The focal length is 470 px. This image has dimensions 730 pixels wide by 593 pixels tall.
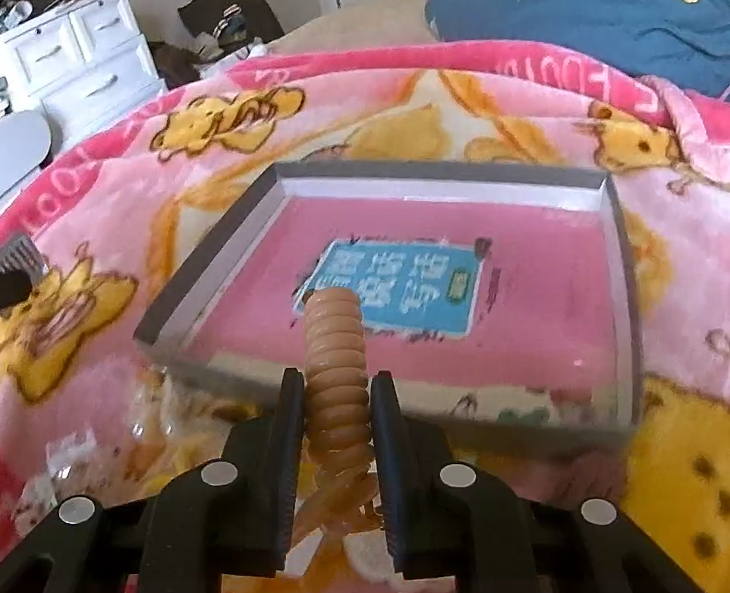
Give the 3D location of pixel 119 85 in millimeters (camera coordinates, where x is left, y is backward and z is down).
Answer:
(839, -1321, -720)

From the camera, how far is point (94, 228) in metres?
0.470

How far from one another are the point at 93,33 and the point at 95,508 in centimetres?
166.5

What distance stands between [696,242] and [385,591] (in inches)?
12.62

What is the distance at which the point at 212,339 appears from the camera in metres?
0.322

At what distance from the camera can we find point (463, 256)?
0.337 m

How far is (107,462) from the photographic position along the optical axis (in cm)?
25.0

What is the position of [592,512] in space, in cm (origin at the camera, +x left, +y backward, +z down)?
(-3.8, -6.5, 3.6)

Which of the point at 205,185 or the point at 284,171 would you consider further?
the point at 205,185

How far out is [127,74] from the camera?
134.5 cm

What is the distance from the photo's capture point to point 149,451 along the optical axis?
0.256 meters

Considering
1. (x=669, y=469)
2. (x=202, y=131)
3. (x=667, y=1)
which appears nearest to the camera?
(x=669, y=469)

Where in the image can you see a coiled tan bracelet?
(335, 356)

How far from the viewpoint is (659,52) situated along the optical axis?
411 millimetres

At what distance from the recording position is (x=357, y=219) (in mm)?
397

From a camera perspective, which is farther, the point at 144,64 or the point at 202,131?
the point at 144,64

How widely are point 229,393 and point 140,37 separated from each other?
5.355ft

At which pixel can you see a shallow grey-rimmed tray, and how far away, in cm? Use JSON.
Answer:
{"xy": [622, 242], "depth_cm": 27.8}

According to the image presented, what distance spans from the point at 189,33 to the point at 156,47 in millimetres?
579
